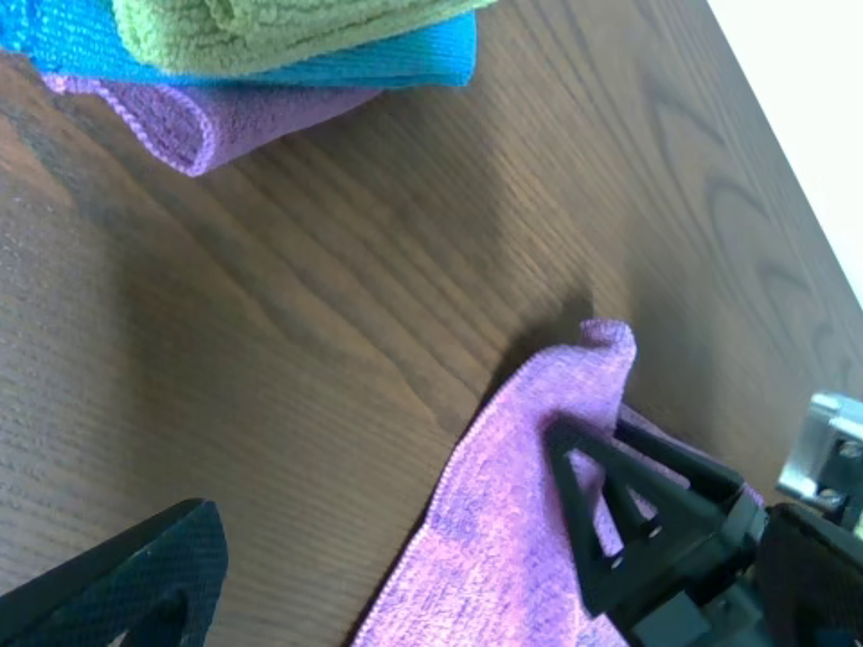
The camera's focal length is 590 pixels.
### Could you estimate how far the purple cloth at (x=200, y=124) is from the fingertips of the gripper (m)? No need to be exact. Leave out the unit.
0.14

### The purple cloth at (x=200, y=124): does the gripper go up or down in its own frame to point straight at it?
up

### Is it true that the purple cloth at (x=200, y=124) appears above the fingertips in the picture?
yes

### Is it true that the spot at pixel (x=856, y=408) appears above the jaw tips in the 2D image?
yes

